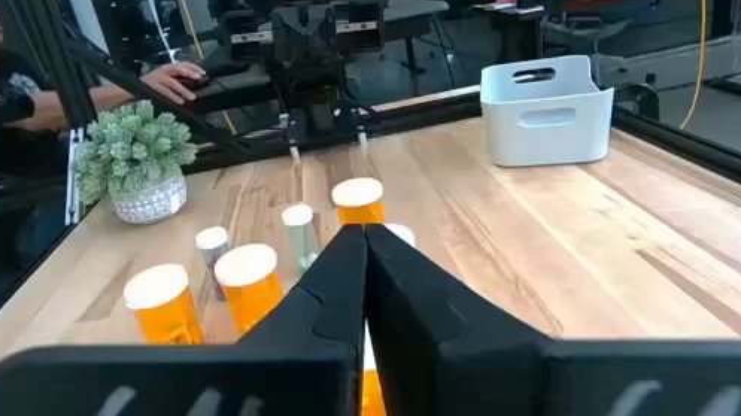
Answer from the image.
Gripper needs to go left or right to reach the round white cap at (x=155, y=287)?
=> left
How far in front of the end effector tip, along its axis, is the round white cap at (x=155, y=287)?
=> 8 inches
